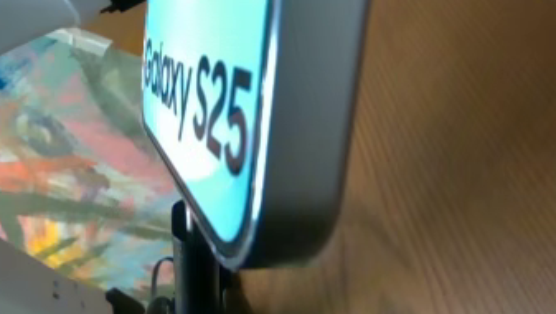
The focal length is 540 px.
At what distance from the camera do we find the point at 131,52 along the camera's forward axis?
0.895 meters

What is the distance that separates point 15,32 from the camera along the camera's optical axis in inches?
8.82

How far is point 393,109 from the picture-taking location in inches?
17.99

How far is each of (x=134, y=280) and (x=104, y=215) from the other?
0.902 feet

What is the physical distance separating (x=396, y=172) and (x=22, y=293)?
29.2cm

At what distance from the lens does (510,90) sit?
37.8 cm

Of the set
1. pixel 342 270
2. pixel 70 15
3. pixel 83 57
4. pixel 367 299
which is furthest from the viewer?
pixel 83 57

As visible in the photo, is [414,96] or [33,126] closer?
[414,96]

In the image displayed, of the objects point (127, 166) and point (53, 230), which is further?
point (53, 230)

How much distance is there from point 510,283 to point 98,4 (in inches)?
11.12

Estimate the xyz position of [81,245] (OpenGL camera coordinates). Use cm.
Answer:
(-47.9, -21.7, -125.4)

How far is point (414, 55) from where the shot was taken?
0.452 meters

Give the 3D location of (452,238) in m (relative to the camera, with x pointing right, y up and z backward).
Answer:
(0.113, -0.054, -0.383)

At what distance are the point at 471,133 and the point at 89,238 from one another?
104.8 centimetres

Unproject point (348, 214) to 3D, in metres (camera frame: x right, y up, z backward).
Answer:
(0.056, -0.047, -0.467)

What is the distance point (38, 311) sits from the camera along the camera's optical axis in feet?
1.181

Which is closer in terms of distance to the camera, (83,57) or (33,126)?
(83,57)

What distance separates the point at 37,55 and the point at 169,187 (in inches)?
16.90

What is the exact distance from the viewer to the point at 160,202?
119.7 cm

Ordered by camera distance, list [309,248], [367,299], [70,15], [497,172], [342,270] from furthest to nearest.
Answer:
[342,270]
[367,299]
[497,172]
[70,15]
[309,248]

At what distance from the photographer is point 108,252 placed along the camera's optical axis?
1.287 metres

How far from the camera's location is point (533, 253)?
339 mm

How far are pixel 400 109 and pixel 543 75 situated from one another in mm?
111
